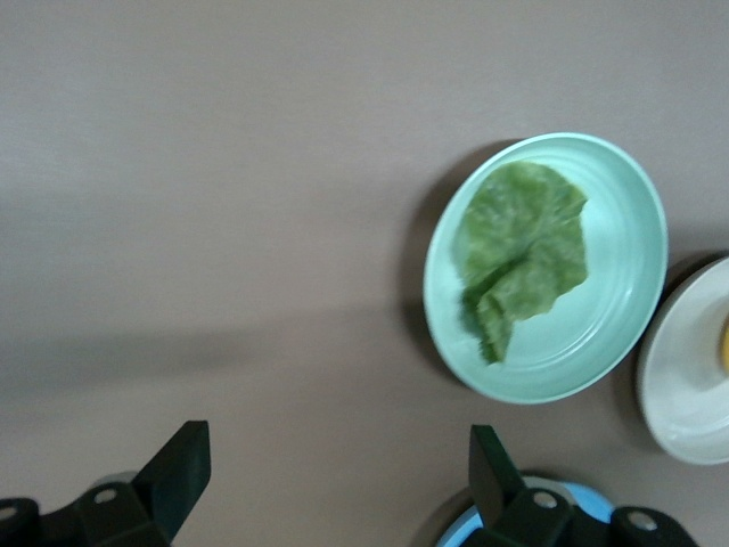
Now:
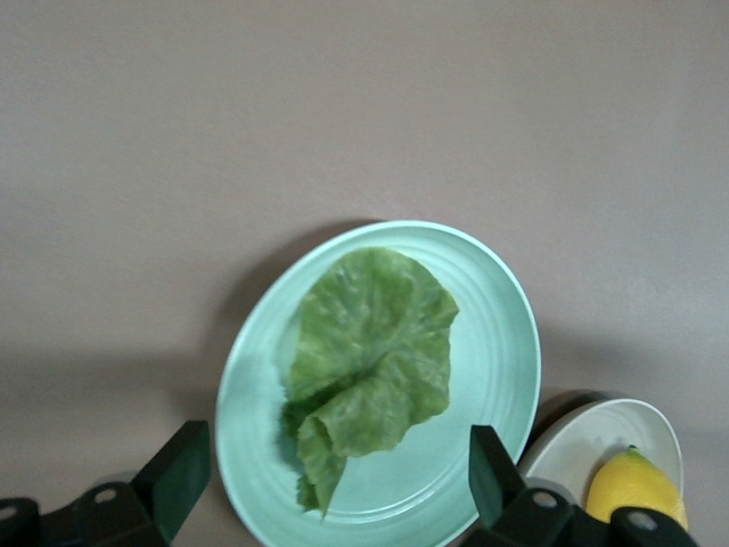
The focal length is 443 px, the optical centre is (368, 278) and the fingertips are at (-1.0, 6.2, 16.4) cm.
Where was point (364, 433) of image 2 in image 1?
[525, 303]
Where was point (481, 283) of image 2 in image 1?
[604, 173]
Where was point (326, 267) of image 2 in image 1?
[478, 185]
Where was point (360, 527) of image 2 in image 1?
[530, 372]
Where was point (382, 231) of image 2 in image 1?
[520, 149]
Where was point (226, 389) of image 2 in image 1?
[429, 283]
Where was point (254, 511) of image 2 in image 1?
[460, 366]
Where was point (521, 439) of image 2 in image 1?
[653, 296]
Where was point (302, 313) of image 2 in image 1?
[466, 223]
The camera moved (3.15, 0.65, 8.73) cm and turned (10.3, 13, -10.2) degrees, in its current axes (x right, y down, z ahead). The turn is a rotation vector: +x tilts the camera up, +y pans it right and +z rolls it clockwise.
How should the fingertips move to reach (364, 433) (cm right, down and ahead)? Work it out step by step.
In image 1: (525, 303)
Lens distortion: small
Corrected for the turn = (525, 303) rotated by (-10.3, -13, 10.2) degrees = (408, 400)
Parallax in x = 408 − 364 = 44 px
Pixels from centre = 408 − 368 = 40 px
Depth = (focal length × move right − pixels from centre × move ahead) / parallax = (443 × 3.15 − 40 × 8.73) / 44 = (1395.45 − 349.2) / 44 = 1046.25 / 44 = 23.8 cm
Right of the camera = (x − centre x) × depth / focal length = (364 − 368) × 23.8 / 443 = -0.2 cm
Down from the camera = (y − centre y) × depth / focal length = (433 − 278) × 23.8 / 443 = 8.3 cm
Offset = (right, down, depth) − fingertips = (-0.2, 8.3, 23.8) − (-1.0, 6.2, 16.4) = (0.8, 2.1, 7.4) cm
Would closing now pinch that exact spot? no
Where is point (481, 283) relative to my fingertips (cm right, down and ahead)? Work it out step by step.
In image 1: (604, 173)
Lens distortion: small, but there's too little parallax to triangulate reliably
Depth ≈ 26.6 cm
Right of the camera = (x − centre x) × depth / focal length = (481 − 368) × 26.6 / 443 = 6.8 cm
Down from the camera = (y − centre y) × depth / focal length = (283 − 278) × 26.6 / 443 = 0.3 cm
Offset = (right, down, depth) − fingertips = (6.8, 0.3, 26.6) − (-1.0, 6.2, 16.4) = (7.8, -5.9, 10.2) cm
Would closing now pinch that exact spot? no
